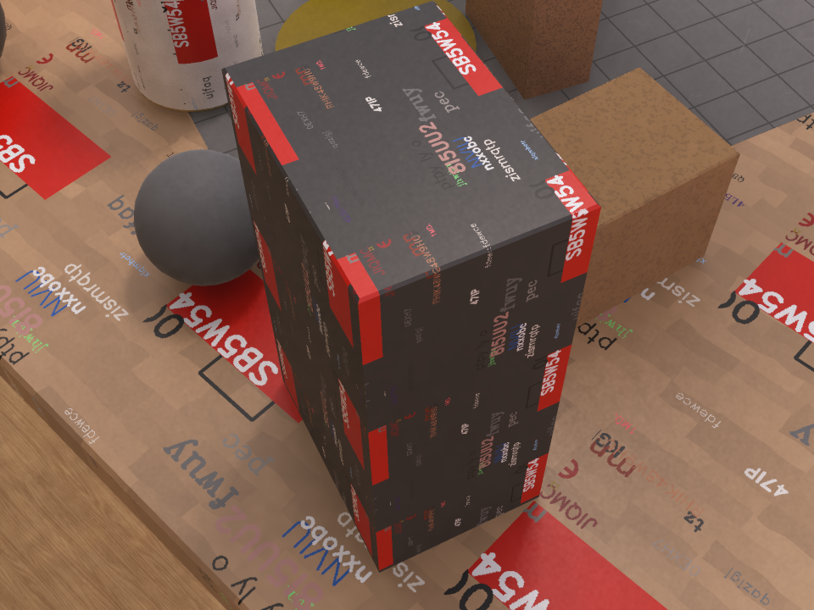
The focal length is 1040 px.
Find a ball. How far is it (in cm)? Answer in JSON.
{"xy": [196, 219], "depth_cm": 40.5}
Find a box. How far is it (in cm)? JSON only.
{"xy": [412, 270], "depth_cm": 24.4}
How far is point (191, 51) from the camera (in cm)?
47.7
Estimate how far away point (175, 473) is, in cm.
39.5
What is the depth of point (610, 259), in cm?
40.5
